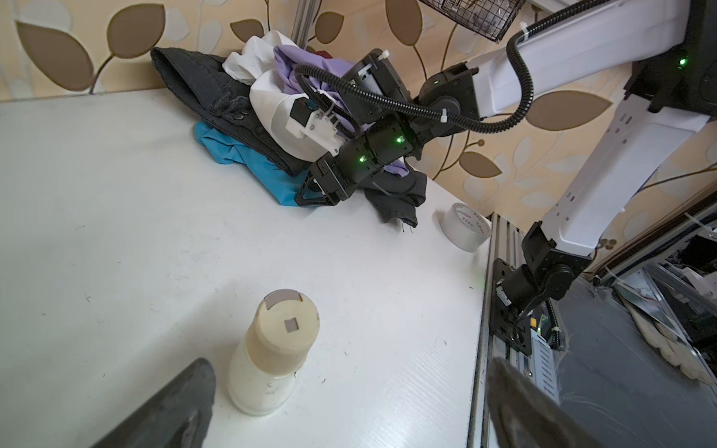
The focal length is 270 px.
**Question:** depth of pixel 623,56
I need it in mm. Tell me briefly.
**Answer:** It's about 273 mm away.

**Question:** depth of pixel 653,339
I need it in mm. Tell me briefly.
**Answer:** It's about 637 mm away.

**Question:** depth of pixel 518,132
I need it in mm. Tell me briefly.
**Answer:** It's about 675 mm away.

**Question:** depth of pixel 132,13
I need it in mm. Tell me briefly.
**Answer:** It's about 432 mm away.

